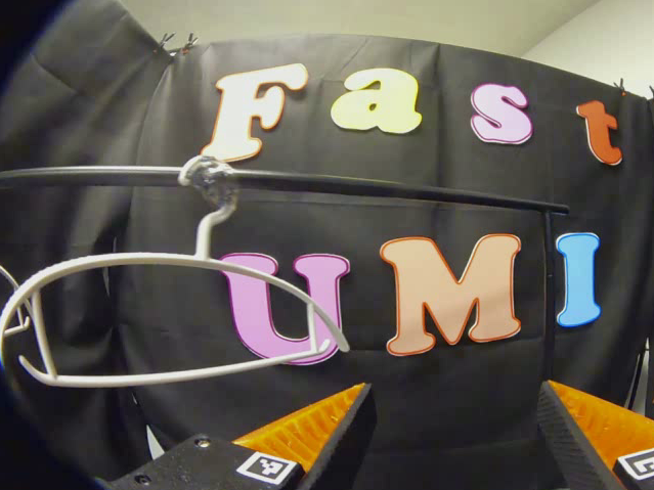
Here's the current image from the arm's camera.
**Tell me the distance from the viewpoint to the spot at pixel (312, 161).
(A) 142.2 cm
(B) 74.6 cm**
(B) 74.6 cm

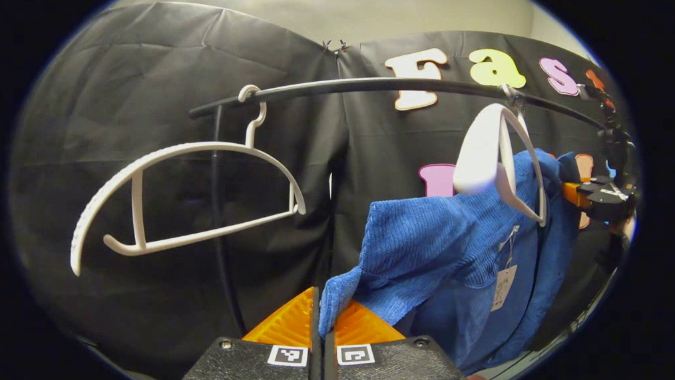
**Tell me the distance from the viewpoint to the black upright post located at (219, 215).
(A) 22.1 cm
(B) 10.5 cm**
(A) 22.1 cm

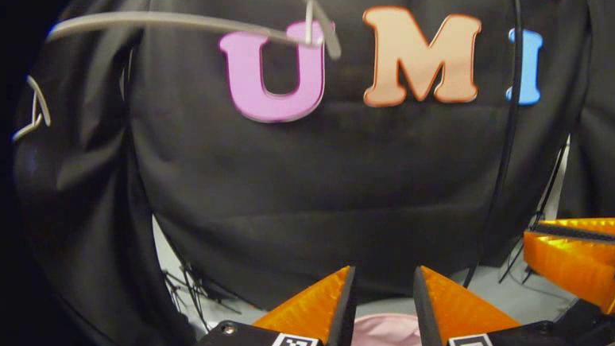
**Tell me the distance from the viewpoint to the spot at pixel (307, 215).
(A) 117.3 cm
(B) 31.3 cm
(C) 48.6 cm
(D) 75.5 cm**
(D) 75.5 cm

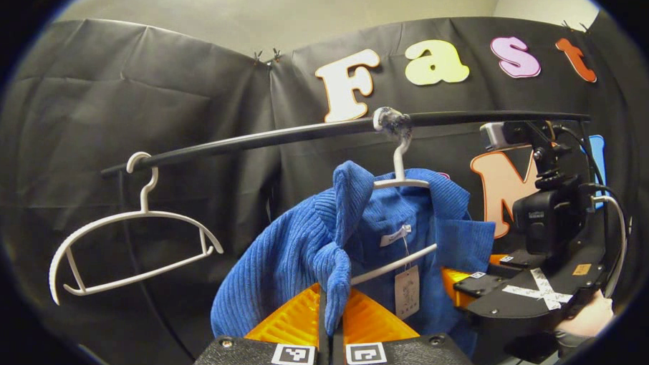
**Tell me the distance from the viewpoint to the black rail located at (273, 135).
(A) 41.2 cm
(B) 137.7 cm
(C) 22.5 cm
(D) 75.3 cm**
(C) 22.5 cm

